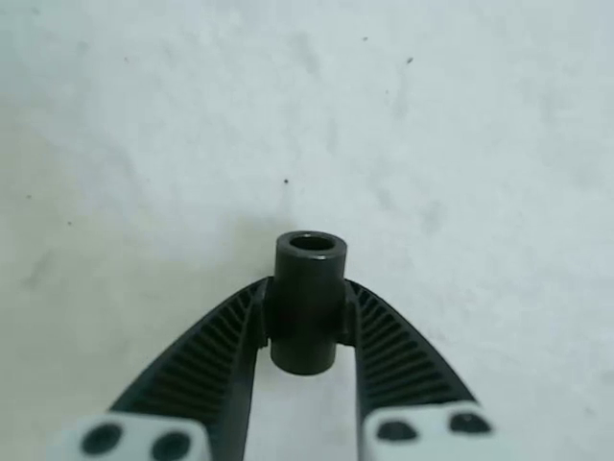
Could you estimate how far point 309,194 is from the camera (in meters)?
0.133

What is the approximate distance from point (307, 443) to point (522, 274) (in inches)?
3.51

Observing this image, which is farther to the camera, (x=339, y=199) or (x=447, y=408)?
(x=339, y=199)

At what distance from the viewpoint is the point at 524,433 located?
146 millimetres

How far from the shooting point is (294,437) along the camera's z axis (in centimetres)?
14.4

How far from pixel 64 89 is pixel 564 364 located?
0.584ft

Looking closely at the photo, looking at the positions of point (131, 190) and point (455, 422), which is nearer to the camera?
point (455, 422)

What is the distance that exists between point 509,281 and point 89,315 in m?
0.133

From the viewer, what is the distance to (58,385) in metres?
0.139

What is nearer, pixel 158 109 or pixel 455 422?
pixel 455 422

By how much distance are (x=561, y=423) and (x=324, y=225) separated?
0.104m

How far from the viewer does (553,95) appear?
131mm

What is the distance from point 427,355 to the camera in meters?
0.095

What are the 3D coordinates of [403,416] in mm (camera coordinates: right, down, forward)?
(15, 32, 76)

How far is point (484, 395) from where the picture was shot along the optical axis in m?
0.143

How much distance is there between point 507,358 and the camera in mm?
142

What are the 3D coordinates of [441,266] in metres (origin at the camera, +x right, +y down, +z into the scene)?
(0.039, 0.011, 0.137)

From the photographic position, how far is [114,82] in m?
0.127

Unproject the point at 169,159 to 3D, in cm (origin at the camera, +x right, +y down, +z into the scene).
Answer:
(-4.5, -2.1, 13.1)

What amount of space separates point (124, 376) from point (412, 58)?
0.437 feet

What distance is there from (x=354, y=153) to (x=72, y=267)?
94mm
